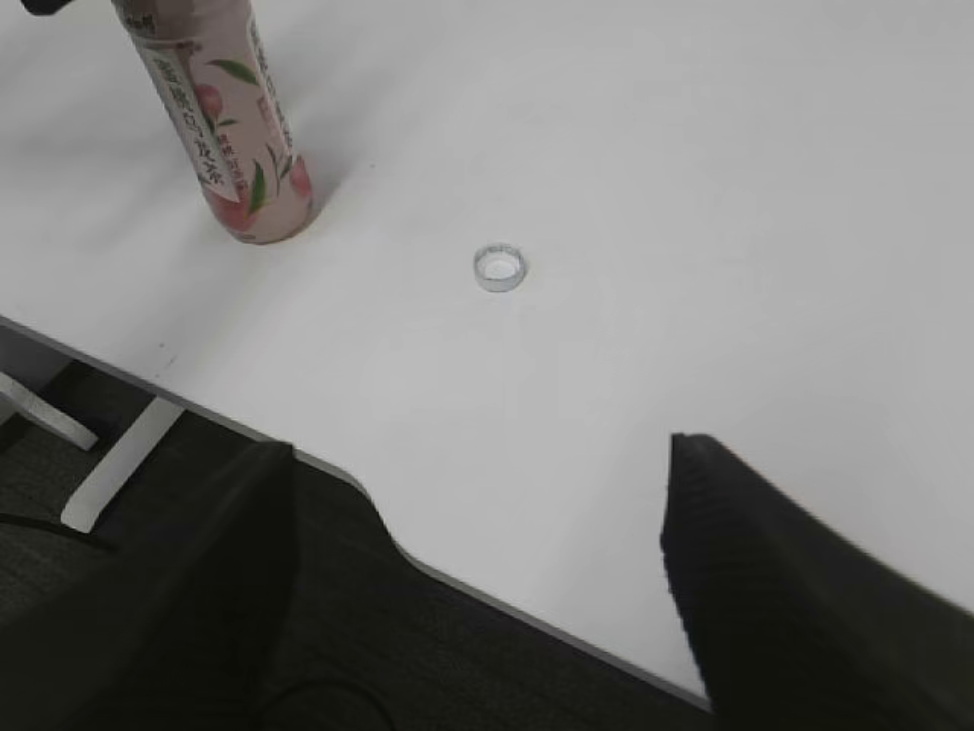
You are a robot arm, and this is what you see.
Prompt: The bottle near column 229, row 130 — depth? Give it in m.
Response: 0.389

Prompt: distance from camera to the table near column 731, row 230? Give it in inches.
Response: 17.7

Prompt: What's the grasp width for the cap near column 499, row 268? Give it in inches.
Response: 1.2

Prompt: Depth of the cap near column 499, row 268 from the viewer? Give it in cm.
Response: 44.2

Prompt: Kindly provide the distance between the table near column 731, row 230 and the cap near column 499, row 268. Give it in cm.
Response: 14.1

